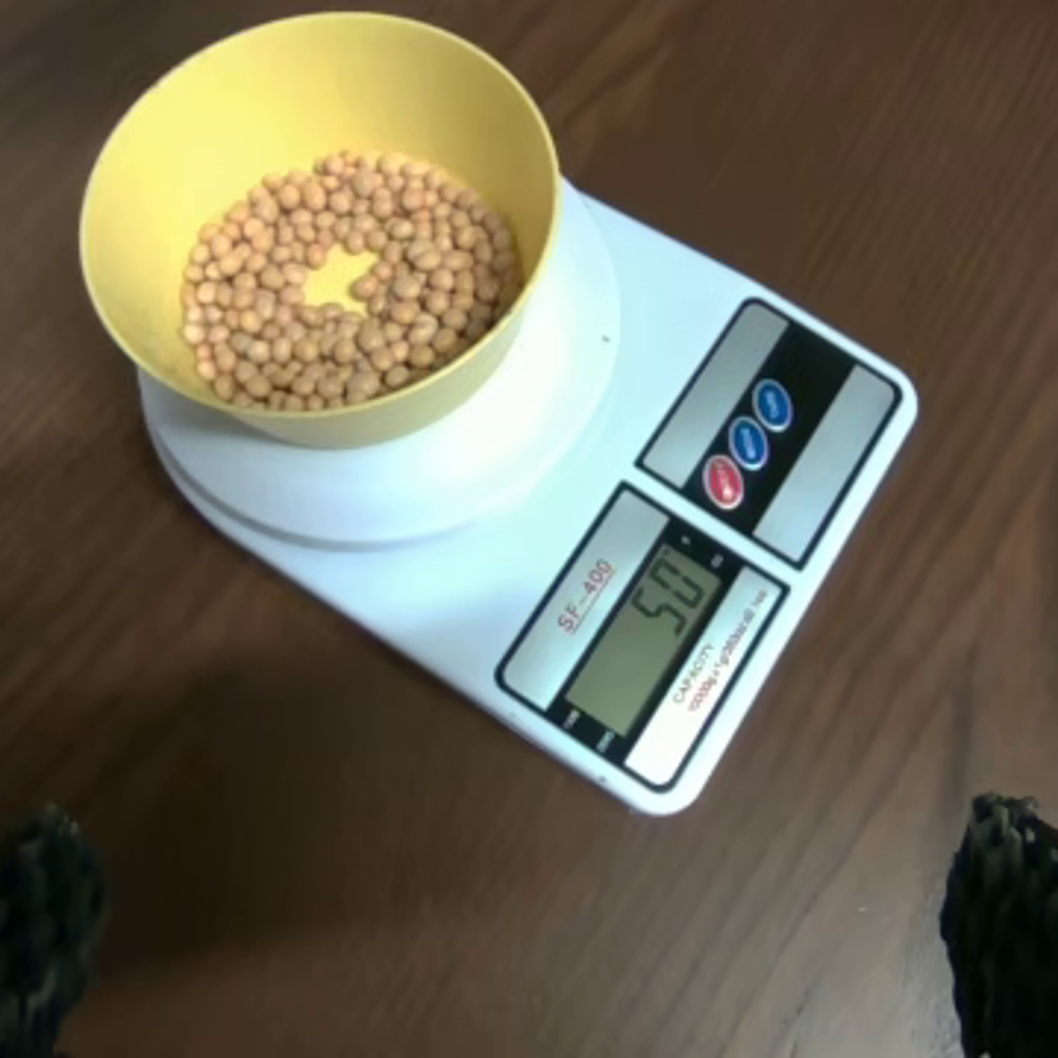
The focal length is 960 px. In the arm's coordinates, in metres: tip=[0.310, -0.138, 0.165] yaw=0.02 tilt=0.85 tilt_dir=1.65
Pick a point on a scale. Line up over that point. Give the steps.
Scale: at (577, 545)
Going straight down, the gripper lands at: (564, 899)
Error right in the picture ≈ 0.005 m
Error up in the picture ≈ 0.091 m
Picture right, in the arm's axes = (cos(yaw), sin(yaw)) = (cos(0.02), sin(0.02)) = (1.000, 0.020)
Picture up, in the arm's axes = (-sin(yaw), cos(yaw)) = (-0.020, 1.000)
Move = error right × picture right + error up × picture up = 0.005 × (1.000, 0.020) + 0.091 × (-0.020, 1.000) = (0.003, 0.091) m
New position = tip + move = (0.310, -0.138) + (0.003, 0.091) = (0.313, -0.047) m
Distance to move = √(0.003² + 0.091²) = 0.091 m
Lined up before the move (within 0.02 m)? 0.091 ≥ 0.02, so no
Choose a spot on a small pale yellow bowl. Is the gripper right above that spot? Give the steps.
Small pale yellow bowl: at (318, 86)
Going straight down, the gripper lands at: (564, 899)
Error right in the picture ≈ -0.066 m
Error up in the picture ≈ 0.208 m
Picture right, in the arm's axes = (cos(yaw), sin(yaw)) = (cos(0.02), sin(0.02)) = (1.000, 0.020)
Picture up, in the arm's axes = (-sin(yaw), cos(yaw)) = (-0.020, 1.000)
Move = error right × picture right + error up × picture up = -0.066 × (1.000, 0.020) + 0.208 × (-0.020, 1.000) = (-0.070, 0.207) m
New position = tip + move = (0.310, -0.138) + (-0.070, 0.207) = (0.240, 0.069) m
Distance to move = √((-0.070)² + 0.207²) = 0.219 m
Lined up (within 0.02 m)? 0.219 ≥ 0.02, so no
